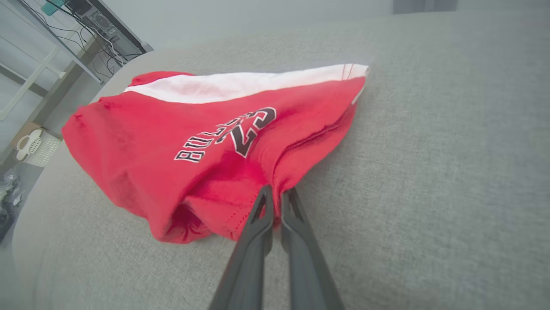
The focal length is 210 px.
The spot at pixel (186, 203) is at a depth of 5 in.
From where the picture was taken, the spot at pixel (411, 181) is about 5 in away.
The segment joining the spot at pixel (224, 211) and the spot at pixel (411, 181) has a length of 4 in.
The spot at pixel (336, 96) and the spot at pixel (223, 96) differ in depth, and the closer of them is the spot at pixel (336, 96).
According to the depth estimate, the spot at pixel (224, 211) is 5 in from the camera.
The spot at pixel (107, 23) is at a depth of 42 in.
